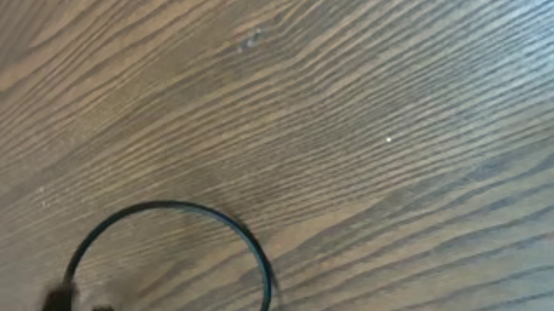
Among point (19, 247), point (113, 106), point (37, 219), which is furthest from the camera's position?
point (19, 247)

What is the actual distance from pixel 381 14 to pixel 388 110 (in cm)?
3.8

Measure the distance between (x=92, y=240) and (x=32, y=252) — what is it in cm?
9.0

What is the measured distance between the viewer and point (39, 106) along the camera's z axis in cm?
39.5

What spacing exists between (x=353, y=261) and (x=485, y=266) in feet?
0.207

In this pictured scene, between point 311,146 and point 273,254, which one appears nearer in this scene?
point 311,146

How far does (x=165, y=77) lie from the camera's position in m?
0.309

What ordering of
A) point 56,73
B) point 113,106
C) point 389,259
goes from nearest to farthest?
point 389,259 < point 113,106 < point 56,73

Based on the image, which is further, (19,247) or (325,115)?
(19,247)

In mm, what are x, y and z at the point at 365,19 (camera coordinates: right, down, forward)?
(36, -54, 227)

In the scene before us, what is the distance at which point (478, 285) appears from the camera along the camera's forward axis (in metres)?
0.221

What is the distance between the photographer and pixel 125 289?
38.3 cm

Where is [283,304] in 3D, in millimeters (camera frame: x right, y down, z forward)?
(4, 78, 293)

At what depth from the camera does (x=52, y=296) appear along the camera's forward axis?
45.0cm

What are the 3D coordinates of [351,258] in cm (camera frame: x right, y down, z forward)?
(3.5, 4.8, 25.8)

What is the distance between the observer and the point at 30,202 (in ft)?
1.426

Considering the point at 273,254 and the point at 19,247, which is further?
the point at 19,247

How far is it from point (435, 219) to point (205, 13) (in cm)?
14.7

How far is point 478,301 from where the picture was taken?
0.223 m

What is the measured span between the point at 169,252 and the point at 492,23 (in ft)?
0.752

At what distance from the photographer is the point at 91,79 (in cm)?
35.0

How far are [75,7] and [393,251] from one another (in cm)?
23.2

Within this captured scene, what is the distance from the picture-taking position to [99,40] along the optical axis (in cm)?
33.6
